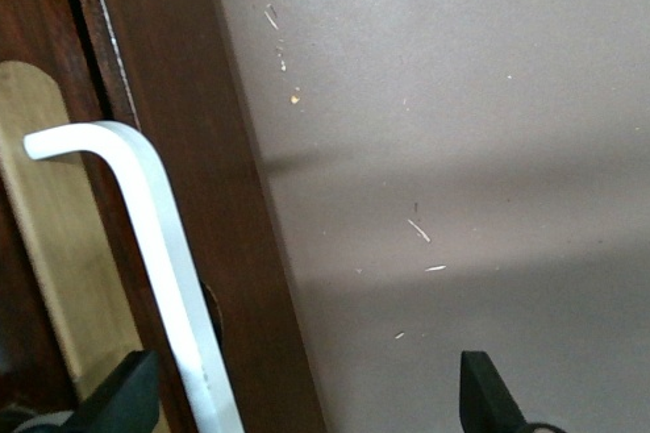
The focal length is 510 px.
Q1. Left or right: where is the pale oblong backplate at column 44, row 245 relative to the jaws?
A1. Left, as far as I can tell.

